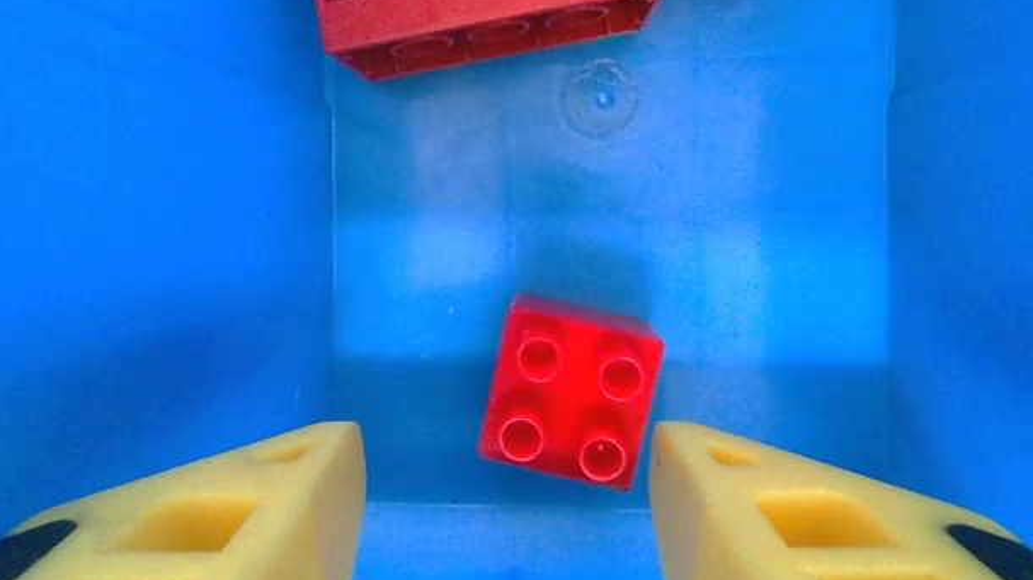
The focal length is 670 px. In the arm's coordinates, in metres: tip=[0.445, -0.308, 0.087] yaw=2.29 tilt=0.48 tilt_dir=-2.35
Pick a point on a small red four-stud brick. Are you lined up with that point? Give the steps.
Small red four-stud brick: at (572, 393)
Where the gripper would land: (514, 392)
Offset right in the picture ≈ 0.011 m
Offset up in the picture ≈ -0.001 m
Picture right, in the arm's axes = (cos(yaw), sin(yaw)) = (cos(2.29), sin(2.29)) = (-0.659, 0.752)
Picture up, in the arm's axes = (-sin(yaw), cos(yaw)) = (-0.752, -0.659)
Move = offset right * picture right + offset up * picture up = 0.011 * (-0.659, 0.752) + (-0.001) * (-0.752, -0.659) = (-0.006, 0.009) m
Goal = tip + move = (0.445, -0.308) + (-0.006, 0.009) = (0.439, -0.299) m
Distance to move = sqrt((-0.006)^2 + 0.009^2) = 0.011 m
Lined up (within 0.02 m)? 0.011 < 0.02, so yes
